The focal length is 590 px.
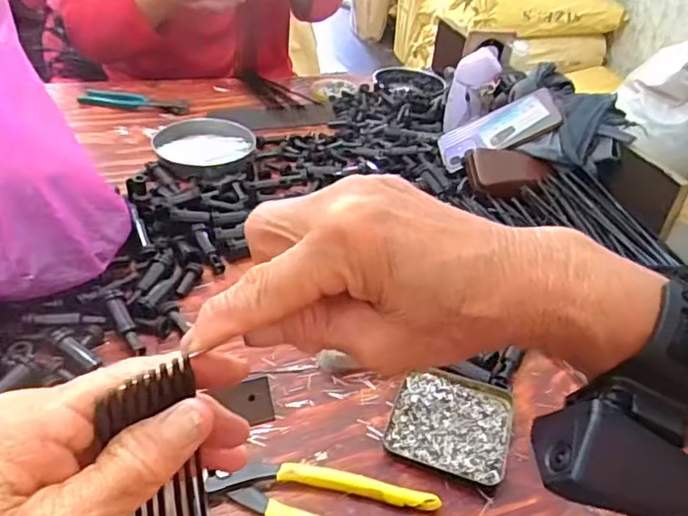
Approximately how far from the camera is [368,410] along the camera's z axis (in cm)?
48.2

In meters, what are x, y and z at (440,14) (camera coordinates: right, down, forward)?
(0.377, -0.950, 2.273)

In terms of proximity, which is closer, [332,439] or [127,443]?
[127,443]

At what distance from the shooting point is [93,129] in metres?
0.838

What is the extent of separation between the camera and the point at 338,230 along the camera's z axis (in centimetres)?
19.8

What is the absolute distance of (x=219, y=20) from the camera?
1.077 meters

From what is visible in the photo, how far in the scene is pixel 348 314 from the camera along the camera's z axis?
0.731ft

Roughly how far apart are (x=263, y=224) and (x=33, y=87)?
37.2cm

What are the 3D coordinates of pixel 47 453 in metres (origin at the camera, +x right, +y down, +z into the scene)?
(-0.098, 0.065, 0.204)

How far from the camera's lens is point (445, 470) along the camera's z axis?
44.1 centimetres

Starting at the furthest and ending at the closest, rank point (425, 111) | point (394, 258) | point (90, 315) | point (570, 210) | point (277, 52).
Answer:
point (277, 52) → point (425, 111) → point (570, 210) → point (90, 315) → point (394, 258)

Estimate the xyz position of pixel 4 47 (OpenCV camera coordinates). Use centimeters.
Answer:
(-26.6, -16.6, 48.5)

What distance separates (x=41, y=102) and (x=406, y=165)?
41.8 centimetres

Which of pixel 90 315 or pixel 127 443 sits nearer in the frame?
pixel 127 443

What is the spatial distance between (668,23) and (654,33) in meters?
0.068

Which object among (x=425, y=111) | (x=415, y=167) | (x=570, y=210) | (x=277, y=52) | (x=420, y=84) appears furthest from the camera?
(x=277, y=52)

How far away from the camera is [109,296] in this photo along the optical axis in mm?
534

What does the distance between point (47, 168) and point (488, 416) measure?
1.411ft

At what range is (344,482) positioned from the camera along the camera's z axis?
16.70 inches

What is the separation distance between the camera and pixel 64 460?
20.8 centimetres

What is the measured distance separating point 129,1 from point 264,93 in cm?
23.7

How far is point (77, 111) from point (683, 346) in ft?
2.880

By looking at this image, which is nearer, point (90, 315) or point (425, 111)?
point (90, 315)
